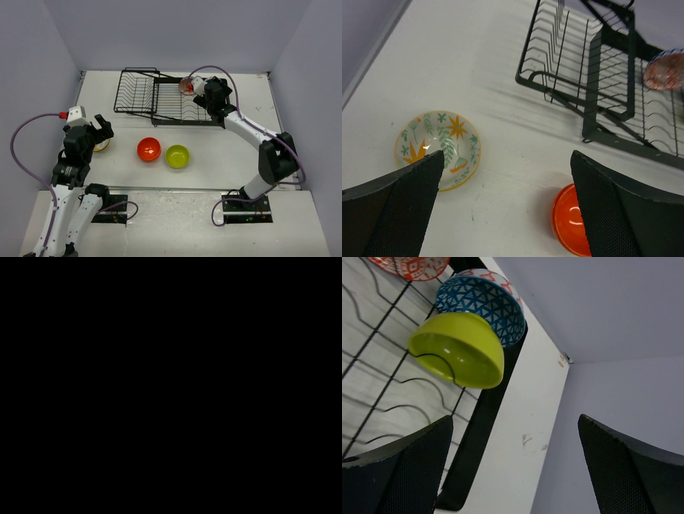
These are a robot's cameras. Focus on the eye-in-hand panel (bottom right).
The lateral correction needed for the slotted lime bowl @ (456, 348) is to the left.
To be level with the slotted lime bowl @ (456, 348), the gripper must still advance 13 centimetres.
